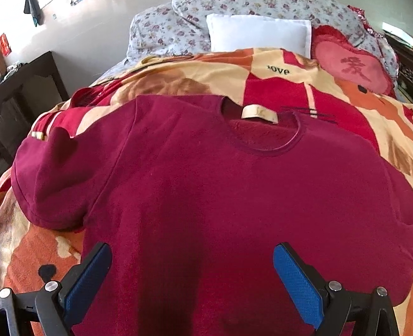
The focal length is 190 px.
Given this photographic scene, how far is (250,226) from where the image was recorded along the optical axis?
0.152 m

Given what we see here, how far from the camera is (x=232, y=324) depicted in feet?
0.356

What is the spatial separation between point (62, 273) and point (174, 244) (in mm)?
145

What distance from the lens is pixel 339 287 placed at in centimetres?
5.9

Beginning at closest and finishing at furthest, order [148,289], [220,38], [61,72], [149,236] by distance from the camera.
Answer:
1. [148,289]
2. [149,236]
3. [220,38]
4. [61,72]

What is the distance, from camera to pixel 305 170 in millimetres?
166

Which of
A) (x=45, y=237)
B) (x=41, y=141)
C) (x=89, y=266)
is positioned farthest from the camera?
(x=41, y=141)

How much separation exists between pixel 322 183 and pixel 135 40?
3.113ft

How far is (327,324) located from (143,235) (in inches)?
5.99

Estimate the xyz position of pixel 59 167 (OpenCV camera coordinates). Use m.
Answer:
(-0.178, -0.006, 0.188)

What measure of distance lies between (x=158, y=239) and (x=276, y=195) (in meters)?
0.109

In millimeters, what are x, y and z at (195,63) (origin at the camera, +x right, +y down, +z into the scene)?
(-18, -217, 360)

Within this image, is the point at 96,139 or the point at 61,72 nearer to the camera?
the point at 96,139

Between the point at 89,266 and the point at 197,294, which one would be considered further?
the point at 197,294

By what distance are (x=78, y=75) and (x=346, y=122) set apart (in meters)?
1.751

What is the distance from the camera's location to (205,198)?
173 millimetres

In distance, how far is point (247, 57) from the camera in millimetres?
408

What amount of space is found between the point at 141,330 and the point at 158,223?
0.097 metres

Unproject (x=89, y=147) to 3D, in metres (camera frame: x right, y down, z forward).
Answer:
(-0.154, -0.031, 0.227)

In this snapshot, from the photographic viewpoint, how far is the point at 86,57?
3.656 ft

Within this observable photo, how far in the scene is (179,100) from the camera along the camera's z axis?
9.55 inches

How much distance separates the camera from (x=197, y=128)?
0.712 ft
